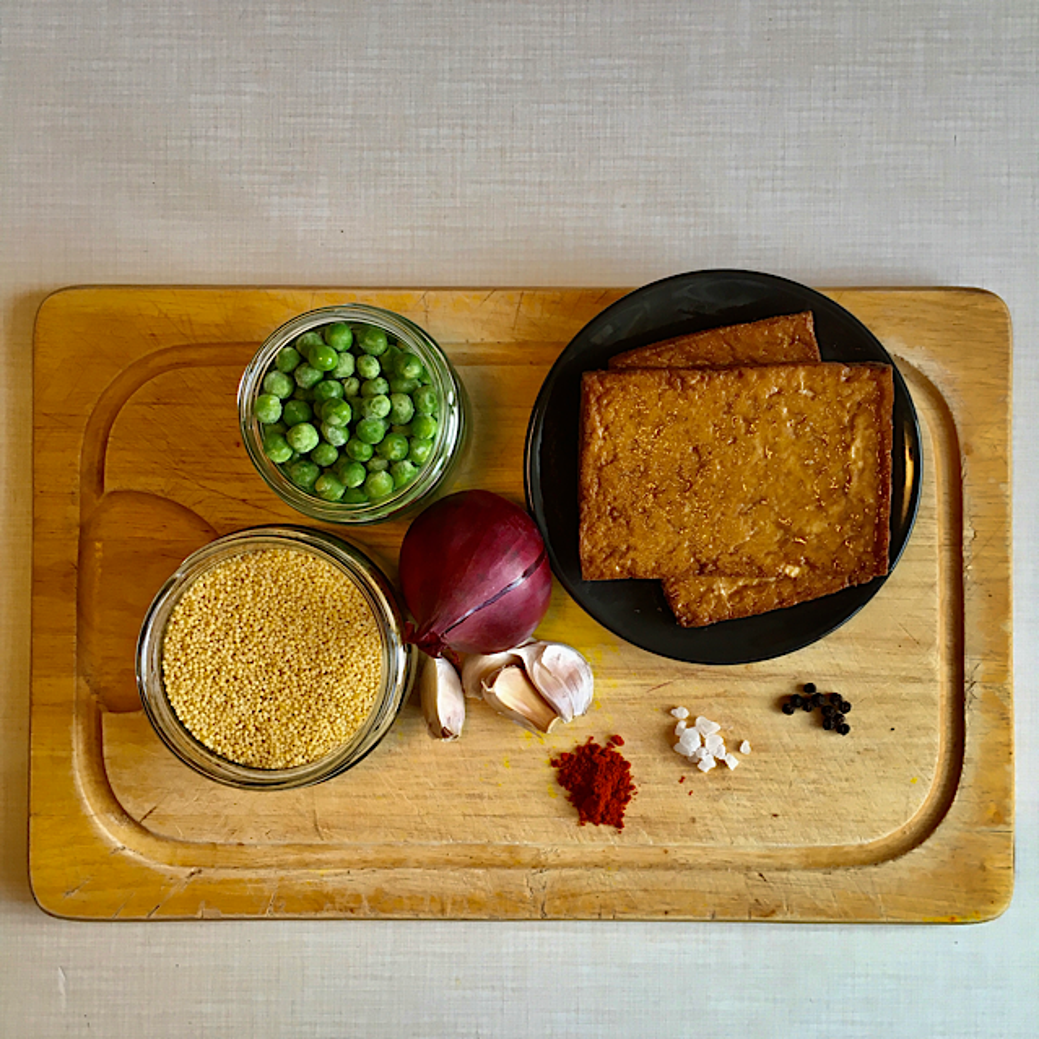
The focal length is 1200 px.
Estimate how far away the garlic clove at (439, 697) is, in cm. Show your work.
Endpoints: (440, 656), (444, 739)
Real size ≈ 3.1 cm
Size in pixels = sqrt((444 - 440)^2 + (739 - 656)^2) = 83 px
Depth = focal length * real size / size in pixels = 1200 * 3.1 / 83 = 44.8 cm
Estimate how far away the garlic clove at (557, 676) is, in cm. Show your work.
Endpoints: (533, 642), (582, 714)
Real size ≈ 3.3 cm
Size in pixels = sqrt((582 - 533)^2 + (714 - 642)^2) = 87 px
Depth = focal length * real size / size in pixels = 1200 * 3.3 / 87 = 45.5 cm
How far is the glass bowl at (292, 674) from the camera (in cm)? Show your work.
Endpoints: (136, 656), (415, 656)
Real size ≈ 9.9 cm
Size in pixels = 415 - 136 = 279 px
Depth = focal length * real size / size in pixels = 1200 * 9.9 / 279 = 42.6 cm
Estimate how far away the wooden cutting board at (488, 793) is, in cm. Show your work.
Endpoints: (30, 603), (1014, 603)
Real size ≈ 37.9 cm
Size in pixels = 1014 - 30 = 984 px
Depth = focal length * real size / size in pixels = 1200 * 37.9 / 984 = 46.2 cm
